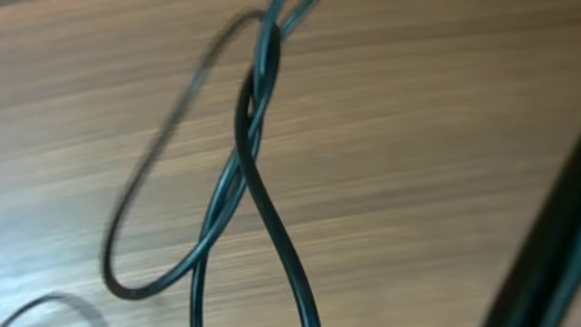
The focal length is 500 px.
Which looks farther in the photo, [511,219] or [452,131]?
[452,131]

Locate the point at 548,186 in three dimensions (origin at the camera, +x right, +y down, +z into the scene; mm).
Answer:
(180, 16, 334)

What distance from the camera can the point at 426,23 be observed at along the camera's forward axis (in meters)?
0.380

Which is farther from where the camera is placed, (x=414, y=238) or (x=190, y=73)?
(x=190, y=73)

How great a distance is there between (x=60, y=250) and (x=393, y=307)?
24.1 cm

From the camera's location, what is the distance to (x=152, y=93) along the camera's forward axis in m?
0.390

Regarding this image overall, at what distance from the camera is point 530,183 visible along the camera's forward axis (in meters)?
0.336

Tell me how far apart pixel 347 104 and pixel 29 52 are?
26.3cm

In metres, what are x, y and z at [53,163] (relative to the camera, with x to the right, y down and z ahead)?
(-0.179, 0.000, 0.384)

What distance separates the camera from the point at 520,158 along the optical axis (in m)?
0.341

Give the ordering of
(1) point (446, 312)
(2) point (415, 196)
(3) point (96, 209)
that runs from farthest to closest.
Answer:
1. (3) point (96, 209)
2. (2) point (415, 196)
3. (1) point (446, 312)

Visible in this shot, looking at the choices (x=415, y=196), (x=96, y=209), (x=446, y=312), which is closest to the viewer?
(x=446, y=312)

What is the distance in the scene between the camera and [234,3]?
0.404 meters

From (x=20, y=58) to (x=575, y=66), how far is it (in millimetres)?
435

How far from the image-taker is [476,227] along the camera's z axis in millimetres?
332

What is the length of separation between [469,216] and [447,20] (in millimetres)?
153

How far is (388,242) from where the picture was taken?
336 millimetres

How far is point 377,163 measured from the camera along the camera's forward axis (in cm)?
35.3

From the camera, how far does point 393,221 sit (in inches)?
13.39

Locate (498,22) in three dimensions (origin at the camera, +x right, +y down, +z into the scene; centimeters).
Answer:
(15.9, -10.8, 37.3)

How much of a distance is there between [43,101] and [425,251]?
0.315 meters

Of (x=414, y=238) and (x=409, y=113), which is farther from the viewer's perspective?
(x=409, y=113)

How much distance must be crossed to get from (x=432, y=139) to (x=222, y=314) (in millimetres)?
192
